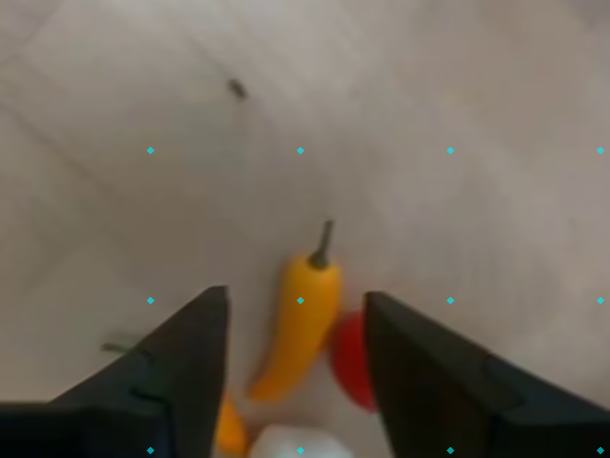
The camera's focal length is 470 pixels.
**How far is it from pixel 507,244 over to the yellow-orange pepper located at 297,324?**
7.1 centimeters or so.

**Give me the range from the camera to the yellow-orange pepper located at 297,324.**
It's 13.6 centimeters away.

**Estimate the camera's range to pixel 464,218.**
Pixel 464,218 sits about 14.8 centimeters away.

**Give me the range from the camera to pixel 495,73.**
The depth is 13.7 centimeters.

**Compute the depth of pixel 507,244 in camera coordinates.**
Looks like 15.4 centimeters.

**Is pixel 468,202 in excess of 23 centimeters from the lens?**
No.

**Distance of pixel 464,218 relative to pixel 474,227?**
Somewhere around 0.5 centimeters.

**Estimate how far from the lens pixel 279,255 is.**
About 13.9 centimeters from the camera.

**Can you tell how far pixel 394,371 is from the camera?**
The camera is 9.0 centimeters from pixel 394,371.

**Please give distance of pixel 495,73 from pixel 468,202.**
It's about 3.7 centimeters.

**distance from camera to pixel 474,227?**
I'd say 15.0 centimeters.

